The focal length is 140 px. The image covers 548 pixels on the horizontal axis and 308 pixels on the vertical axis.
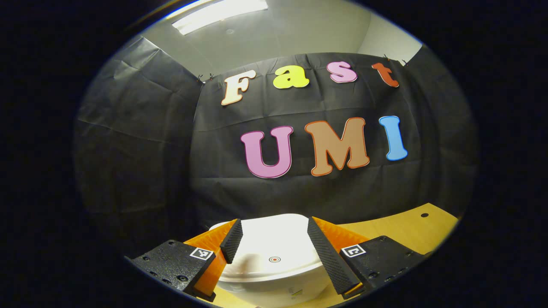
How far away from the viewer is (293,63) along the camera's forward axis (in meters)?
0.714

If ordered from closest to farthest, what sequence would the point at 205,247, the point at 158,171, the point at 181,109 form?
the point at 205,247 → the point at 158,171 → the point at 181,109

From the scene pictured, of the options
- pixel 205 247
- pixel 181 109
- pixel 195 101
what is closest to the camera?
pixel 205 247

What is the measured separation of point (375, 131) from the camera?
21.74 inches

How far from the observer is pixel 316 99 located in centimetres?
65.8

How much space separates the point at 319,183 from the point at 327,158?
5.85 inches

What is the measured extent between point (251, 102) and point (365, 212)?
3.249 ft

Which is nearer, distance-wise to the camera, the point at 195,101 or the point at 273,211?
the point at 273,211

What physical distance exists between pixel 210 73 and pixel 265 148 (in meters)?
1.037

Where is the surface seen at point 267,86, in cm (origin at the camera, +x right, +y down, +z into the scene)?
(-4.0, -49.8, 75.2)

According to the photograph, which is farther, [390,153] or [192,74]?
[192,74]

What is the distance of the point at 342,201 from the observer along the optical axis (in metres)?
0.588

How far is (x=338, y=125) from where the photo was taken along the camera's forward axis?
2.011 feet

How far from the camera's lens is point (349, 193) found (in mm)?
581

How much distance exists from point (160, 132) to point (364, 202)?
46.02 inches

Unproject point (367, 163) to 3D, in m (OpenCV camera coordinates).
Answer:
(0.470, 0.044, 0.563)

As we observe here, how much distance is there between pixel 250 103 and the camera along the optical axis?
0.775 metres

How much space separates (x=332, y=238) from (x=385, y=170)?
0.694 meters

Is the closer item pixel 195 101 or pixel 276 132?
pixel 276 132

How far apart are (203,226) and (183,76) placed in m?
1.243

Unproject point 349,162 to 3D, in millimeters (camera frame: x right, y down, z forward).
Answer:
(371, 38, 591)

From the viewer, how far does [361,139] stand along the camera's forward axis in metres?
0.577

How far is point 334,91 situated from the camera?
24.75 inches
